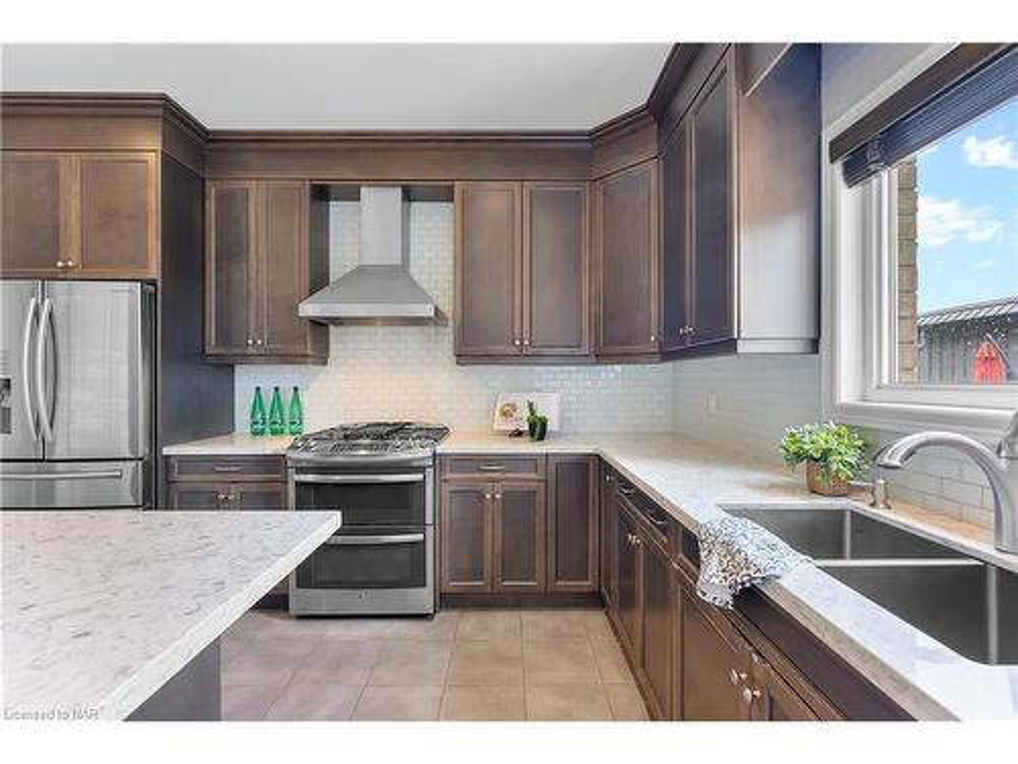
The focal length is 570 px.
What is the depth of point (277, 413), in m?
3.52
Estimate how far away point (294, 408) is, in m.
3.58
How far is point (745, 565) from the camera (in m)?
1.15
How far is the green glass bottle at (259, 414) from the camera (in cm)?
352.0
